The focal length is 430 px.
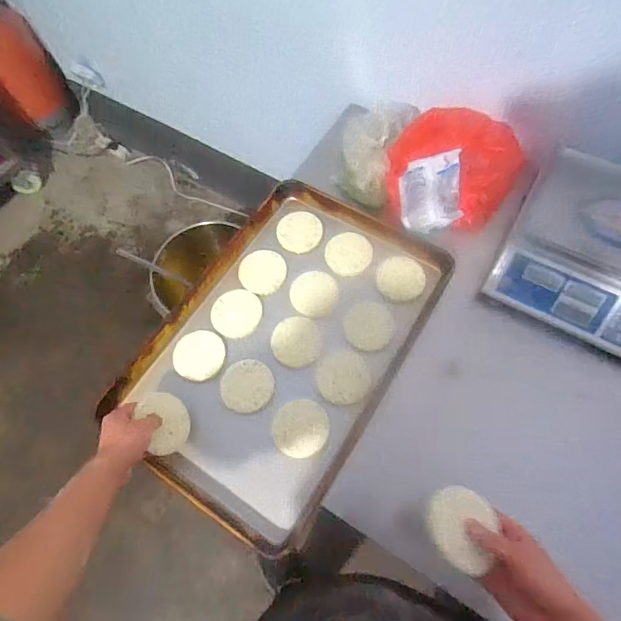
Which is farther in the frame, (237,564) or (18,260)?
(18,260)

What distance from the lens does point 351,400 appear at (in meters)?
0.739

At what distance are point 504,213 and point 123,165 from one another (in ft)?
6.169

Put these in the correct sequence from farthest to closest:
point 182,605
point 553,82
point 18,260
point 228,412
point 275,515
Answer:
point 18,260, point 182,605, point 553,82, point 228,412, point 275,515

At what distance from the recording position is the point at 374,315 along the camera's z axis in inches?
31.96

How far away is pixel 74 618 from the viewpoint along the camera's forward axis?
1342 millimetres

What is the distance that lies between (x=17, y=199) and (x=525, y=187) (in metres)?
2.145

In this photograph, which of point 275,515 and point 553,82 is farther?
point 553,82

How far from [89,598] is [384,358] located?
1.319 meters

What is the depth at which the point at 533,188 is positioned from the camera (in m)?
0.847

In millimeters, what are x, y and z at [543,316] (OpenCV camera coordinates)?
(430, 11, 792)

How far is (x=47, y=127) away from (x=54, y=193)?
316 mm

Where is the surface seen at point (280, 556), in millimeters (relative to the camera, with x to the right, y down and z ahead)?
(-44, 364, 634)

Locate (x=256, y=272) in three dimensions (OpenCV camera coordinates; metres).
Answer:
(-0.109, -0.075, 0.860)

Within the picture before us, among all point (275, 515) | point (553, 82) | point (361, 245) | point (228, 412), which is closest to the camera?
point (275, 515)

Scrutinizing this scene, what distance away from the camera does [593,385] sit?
830 millimetres

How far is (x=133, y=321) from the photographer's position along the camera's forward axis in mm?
2119

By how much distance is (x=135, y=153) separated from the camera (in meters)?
2.071

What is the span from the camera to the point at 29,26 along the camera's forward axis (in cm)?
183.7

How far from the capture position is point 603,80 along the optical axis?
87.2cm

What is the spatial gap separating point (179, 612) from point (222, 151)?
5.772 feet

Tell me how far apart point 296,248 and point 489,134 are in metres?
0.416

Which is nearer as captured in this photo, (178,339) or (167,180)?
(178,339)
